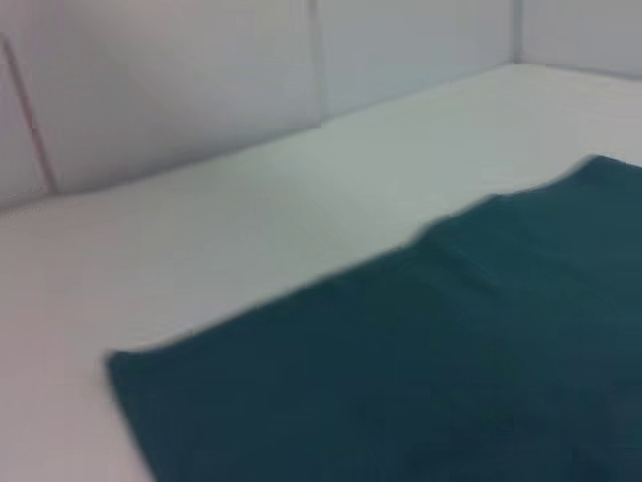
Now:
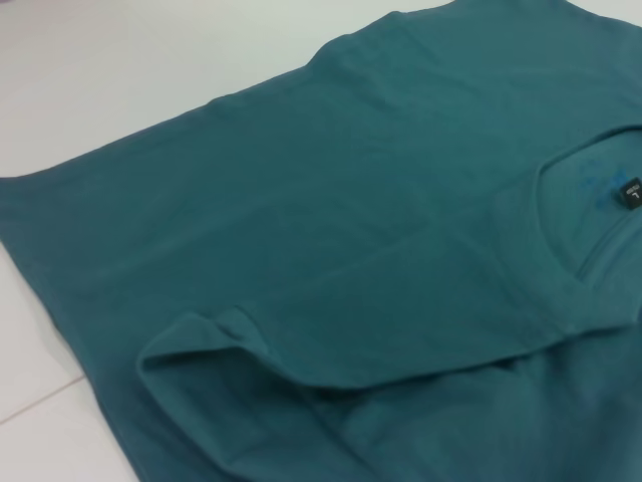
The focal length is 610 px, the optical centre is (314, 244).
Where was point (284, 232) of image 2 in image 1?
[390, 426]
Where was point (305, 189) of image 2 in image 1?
[410, 379]
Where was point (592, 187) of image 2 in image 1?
out of view
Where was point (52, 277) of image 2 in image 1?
[169, 461]
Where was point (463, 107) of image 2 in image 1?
[569, 298]
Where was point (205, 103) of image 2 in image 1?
[313, 283]
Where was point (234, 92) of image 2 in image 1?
[340, 272]
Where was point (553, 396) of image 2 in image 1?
out of view
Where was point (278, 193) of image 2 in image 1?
[383, 382]
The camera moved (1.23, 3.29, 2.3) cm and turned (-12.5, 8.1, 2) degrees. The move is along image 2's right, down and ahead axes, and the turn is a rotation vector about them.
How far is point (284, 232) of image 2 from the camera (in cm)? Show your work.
Same point in image 1: (390, 426)
Lens distortion: small
Without the rotation = (390, 426) rotated by (12.5, -8.1, -2) degrees = (306, 286)
Disparity in y = 286 − 232 = 54 px
Pixels from centre = 286 − 244 = 42 px
Depth = (focal length × move down − pixels from centre × move ahead) / disparity = (610 × 3.29 − 42 × 2.3) / 54 = (2006.9 − 96.6) / 54 = 1910.3 / 54 = 35.4 cm
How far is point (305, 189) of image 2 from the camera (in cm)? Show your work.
Same point in image 1: (410, 379)
Lens distortion: small
Without the rotation = (410, 379) rotated by (12.5, -8.1, -2) degrees = (324, 241)
Disparity in y = 241 − 189 = 52 px
Pixels from centre = 241 − 244 = -3 px
Depth = (focal length × move down − pixels from centre × move ahead) / disparity = (610 × 3.29 − (-3) × 2.3) / 52 = (2006.9 − (-6.9)) / 52 = 2013.8 / 52 = 38.7 cm
